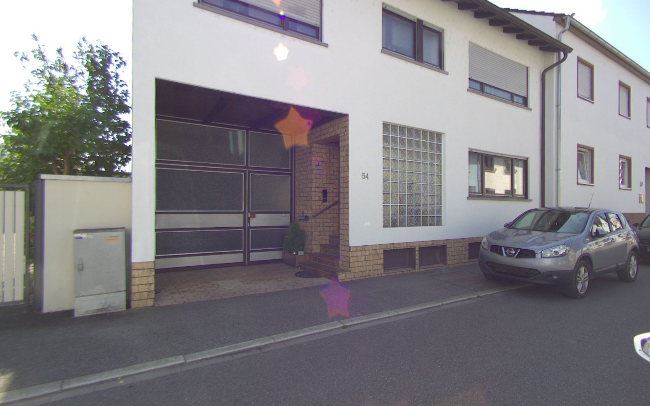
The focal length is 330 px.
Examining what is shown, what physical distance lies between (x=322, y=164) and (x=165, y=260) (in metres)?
4.16

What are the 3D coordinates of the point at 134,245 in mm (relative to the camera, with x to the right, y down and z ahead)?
(-2774, 550, 4795)

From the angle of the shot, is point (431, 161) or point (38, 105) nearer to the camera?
point (38, 105)

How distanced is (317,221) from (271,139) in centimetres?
294

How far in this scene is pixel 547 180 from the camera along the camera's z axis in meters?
10.9

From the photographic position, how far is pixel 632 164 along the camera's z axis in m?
15.2

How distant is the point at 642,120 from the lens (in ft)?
53.2

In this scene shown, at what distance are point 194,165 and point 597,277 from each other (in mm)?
9508

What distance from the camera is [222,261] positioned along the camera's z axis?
25.7 feet

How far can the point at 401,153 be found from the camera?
787cm

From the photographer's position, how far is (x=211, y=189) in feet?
25.5

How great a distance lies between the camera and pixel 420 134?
829 centimetres

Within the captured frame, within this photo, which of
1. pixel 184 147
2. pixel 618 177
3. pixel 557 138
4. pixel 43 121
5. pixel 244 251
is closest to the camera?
pixel 43 121

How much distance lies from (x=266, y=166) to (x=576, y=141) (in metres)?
11.1

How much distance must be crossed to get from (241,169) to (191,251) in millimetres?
2178

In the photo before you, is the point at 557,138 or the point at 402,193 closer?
the point at 402,193

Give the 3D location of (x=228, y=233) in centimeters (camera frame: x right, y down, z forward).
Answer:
(-237, 64, 797)

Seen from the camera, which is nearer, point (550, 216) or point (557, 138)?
point (550, 216)

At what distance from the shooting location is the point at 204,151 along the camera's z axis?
7809 millimetres

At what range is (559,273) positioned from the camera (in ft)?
19.1

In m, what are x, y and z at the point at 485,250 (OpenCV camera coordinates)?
(3.13, 0.87, 6.61)

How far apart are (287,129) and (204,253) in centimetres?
367

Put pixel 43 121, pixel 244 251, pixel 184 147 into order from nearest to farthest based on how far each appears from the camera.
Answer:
pixel 43 121, pixel 184 147, pixel 244 251
